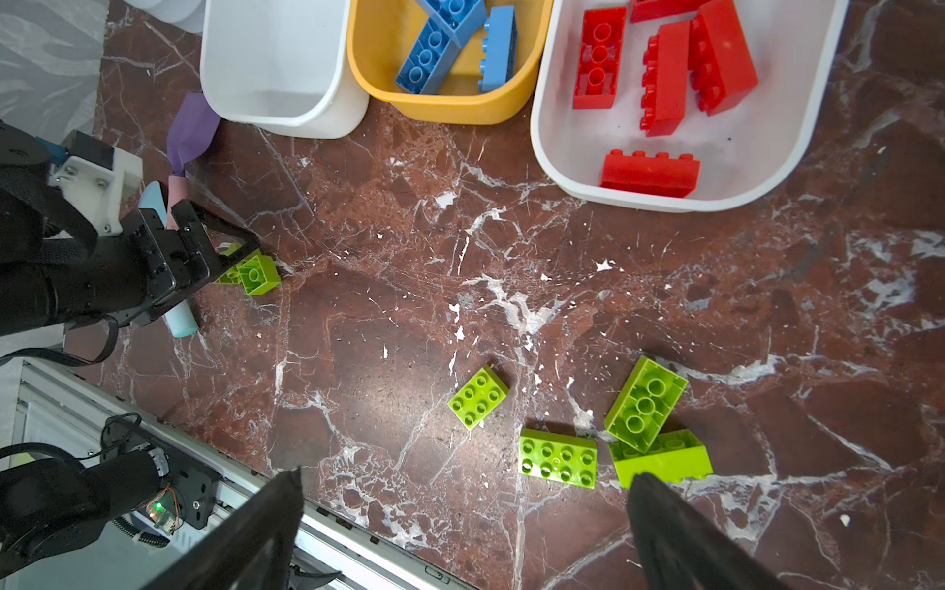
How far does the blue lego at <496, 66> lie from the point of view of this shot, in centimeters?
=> Estimated at 27 centimeters.
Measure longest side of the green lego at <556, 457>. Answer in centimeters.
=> 6 centimeters, roughly.
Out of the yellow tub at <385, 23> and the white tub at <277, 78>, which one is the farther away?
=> Looks like the white tub.
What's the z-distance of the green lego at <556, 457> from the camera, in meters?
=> The green lego at <556, 457> sits about 0.28 meters away.
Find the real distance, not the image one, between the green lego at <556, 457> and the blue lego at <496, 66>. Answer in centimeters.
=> Looks like 31 centimeters.
